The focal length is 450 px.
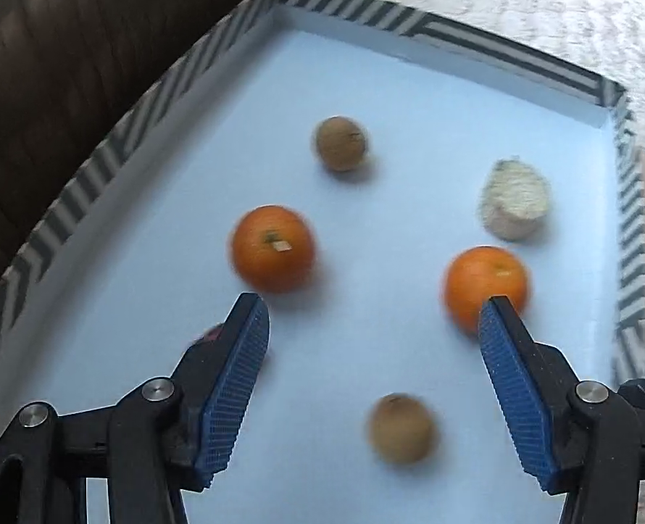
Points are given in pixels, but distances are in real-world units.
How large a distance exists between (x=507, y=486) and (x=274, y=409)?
0.091 meters

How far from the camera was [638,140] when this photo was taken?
0.225 metres

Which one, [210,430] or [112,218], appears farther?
[112,218]

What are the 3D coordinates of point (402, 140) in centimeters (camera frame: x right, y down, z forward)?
(4.0, -6.1, 21.6)

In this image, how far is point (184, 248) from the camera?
0.609ft

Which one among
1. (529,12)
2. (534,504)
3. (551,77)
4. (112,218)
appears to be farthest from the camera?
(529,12)

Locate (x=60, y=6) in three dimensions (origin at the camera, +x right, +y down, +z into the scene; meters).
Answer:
(-0.190, -0.166, 0.235)

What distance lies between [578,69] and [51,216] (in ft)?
0.883

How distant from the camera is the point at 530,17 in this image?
28.7 cm

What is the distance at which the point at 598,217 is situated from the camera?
19.5 cm

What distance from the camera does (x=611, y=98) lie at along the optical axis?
205 mm

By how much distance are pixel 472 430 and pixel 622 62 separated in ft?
0.999

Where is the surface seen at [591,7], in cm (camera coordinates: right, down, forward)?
(24.7, -23.0, 30.9)

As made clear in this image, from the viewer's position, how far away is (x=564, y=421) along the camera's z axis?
6.8 cm

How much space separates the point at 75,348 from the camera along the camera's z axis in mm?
164

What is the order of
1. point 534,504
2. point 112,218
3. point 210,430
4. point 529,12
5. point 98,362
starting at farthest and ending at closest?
1. point 529,12
2. point 112,218
3. point 98,362
4. point 534,504
5. point 210,430

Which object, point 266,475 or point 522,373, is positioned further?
point 266,475

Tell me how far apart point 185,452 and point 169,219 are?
140mm

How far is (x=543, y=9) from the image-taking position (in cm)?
29.7

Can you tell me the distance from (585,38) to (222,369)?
0.355 m

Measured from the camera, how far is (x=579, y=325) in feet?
0.558

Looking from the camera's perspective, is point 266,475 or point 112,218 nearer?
point 266,475

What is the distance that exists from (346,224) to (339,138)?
0.037 m
